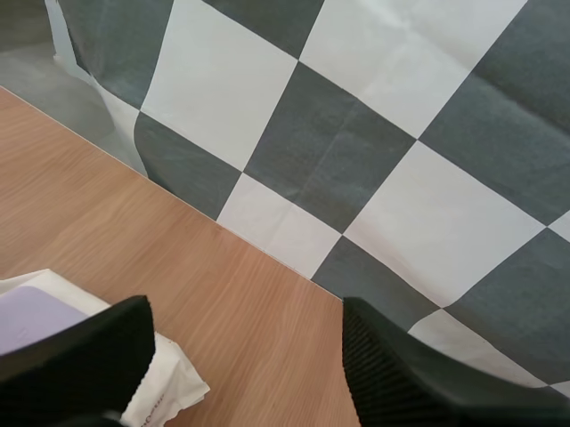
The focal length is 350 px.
how far away is the point at (411, 179) from the camera in this shot
Answer in centimetres. The z-distance from the camera to the point at (411, 179) is 38.5 centimetres.
distance from camera to the point at (452, 182)? Answer in centimetres. The point at (452, 182) has a depth from the camera of 36.7 centimetres.
From the camera, how far is the point at (215, 54)? Answer in centimetres. The point at (215, 54) lies at roughly 39.9 centimetres from the camera.
Is the point at (70, 17) farther from the camera than the point at (550, 149), or is it the other way around? From the camera's viewpoint, the farther of the point at (70, 17) and the point at (550, 149) is the point at (70, 17).
What depth would a depth sensor at the camera report for the point at (268, 69)? Answer in centimetres. The point at (268, 69) appears at a camera distance of 39.1 centimetres.
What depth would a depth sensor at the camera report for the point at (510, 245)? Answer in centimetres. The range from the camera to the point at (510, 245) is 36.8 centimetres.
